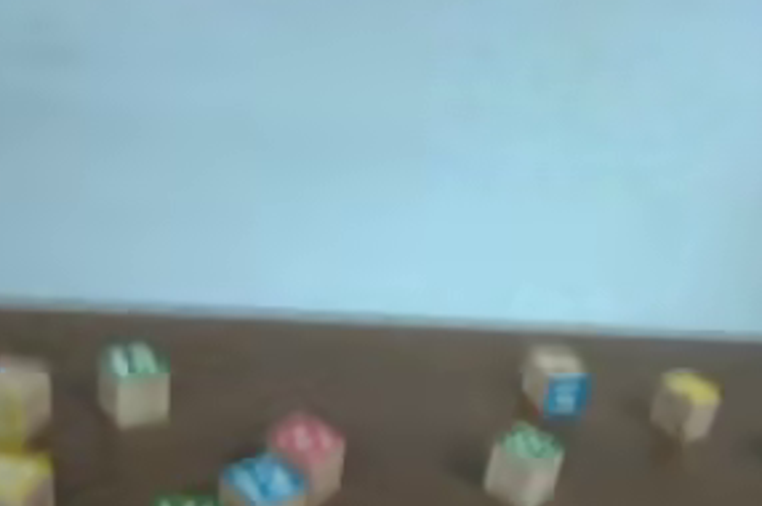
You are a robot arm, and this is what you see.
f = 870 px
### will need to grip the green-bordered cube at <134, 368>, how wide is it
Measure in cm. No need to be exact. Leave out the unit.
4

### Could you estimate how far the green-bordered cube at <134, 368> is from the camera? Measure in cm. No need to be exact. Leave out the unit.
48

